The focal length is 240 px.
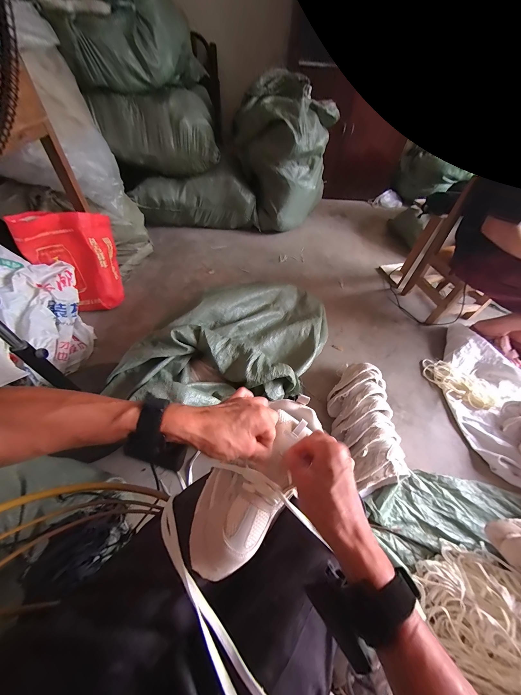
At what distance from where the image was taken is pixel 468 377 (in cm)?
100.9

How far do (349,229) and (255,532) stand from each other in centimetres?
214.8

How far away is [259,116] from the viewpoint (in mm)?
1204

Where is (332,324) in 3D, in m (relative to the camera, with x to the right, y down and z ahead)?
(0.354, -0.113, 1.181)

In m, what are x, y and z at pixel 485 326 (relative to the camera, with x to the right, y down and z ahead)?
(1.030, -0.095, 1.096)

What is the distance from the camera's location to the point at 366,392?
0.825 metres

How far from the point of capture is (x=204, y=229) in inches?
63.06

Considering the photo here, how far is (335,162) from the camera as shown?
1.894 metres

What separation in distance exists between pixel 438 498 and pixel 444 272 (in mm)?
942

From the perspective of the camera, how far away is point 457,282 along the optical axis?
106.3 centimetres

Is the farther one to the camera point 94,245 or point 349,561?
point 94,245

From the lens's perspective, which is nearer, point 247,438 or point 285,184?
point 247,438

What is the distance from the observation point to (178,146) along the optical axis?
1244mm

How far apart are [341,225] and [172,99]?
4.464ft

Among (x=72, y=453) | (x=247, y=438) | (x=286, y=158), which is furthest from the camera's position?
(x=286, y=158)

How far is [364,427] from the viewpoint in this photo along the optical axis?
0.768 meters

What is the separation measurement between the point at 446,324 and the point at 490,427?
1.665ft

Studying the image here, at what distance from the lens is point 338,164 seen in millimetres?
1903

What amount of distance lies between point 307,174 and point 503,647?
194.1 cm

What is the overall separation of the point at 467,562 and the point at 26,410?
1.002 meters

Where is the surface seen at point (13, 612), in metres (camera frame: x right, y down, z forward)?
(-0.329, 0.352, 0.319)

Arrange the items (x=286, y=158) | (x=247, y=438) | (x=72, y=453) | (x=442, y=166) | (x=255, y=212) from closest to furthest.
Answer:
(x=247, y=438), (x=72, y=453), (x=286, y=158), (x=255, y=212), (x=442, y=166)
